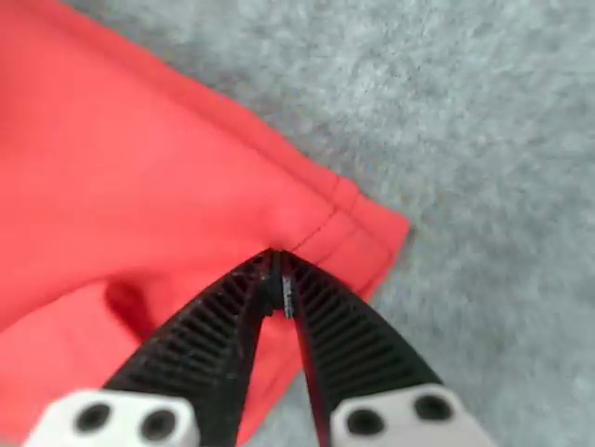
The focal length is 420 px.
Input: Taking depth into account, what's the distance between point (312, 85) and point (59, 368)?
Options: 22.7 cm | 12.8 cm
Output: 12.8 cm
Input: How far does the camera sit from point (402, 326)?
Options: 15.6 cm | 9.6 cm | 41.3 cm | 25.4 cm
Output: 15.6 cm
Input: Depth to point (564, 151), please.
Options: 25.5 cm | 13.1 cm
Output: 13.1 cm
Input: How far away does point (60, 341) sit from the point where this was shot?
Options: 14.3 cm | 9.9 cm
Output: 14.3 cm
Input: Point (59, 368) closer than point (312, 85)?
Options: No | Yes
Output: No
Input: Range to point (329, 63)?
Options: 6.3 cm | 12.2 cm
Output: 12.2 cm
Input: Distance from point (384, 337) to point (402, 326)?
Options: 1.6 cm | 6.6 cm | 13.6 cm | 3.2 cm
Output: 6.6 cm
